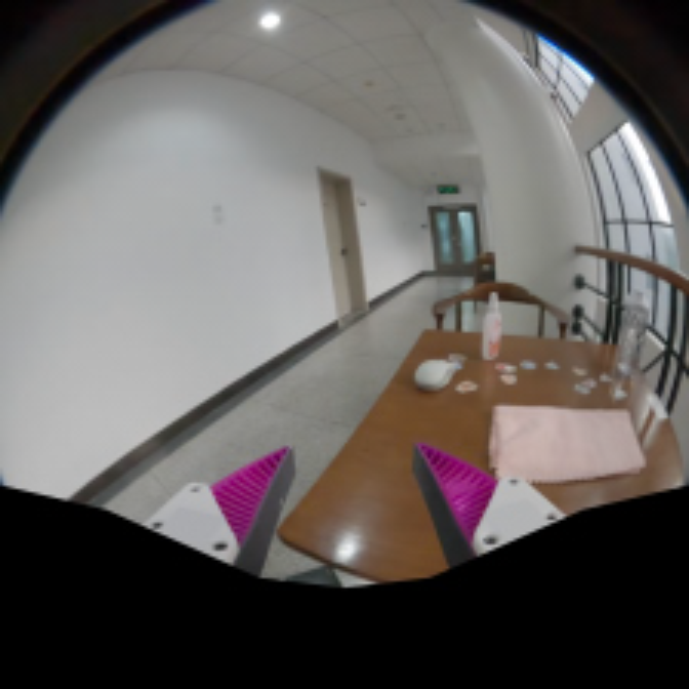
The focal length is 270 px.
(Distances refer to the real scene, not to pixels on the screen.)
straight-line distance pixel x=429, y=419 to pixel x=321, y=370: 195 cm.
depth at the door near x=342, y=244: 385 cm.
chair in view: Y.
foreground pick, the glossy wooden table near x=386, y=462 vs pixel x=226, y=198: The glossy wooden table near x=386, y=462.
